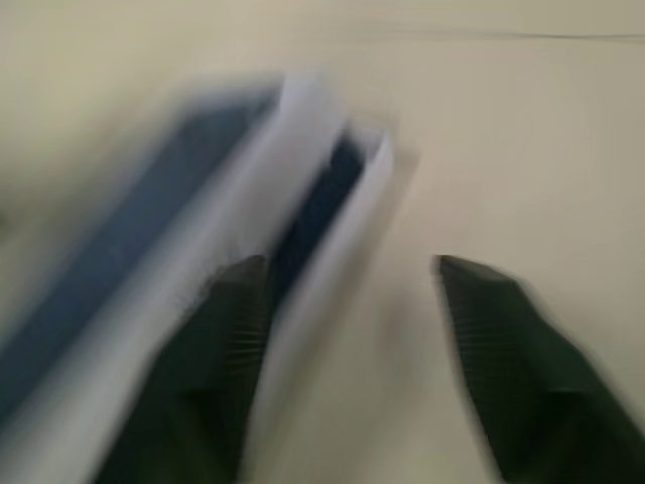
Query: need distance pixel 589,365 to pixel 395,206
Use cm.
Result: Approximately 9.7 cm.
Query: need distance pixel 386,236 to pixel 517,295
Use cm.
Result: Approximately 7.6 cm.
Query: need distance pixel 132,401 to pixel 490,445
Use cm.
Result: Approximately 6.6 cm.
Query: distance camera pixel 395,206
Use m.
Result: Maybe 0.154 m.
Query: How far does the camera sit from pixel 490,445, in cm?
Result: Close to 7.6 cm.
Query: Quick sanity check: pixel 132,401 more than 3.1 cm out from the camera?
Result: yes
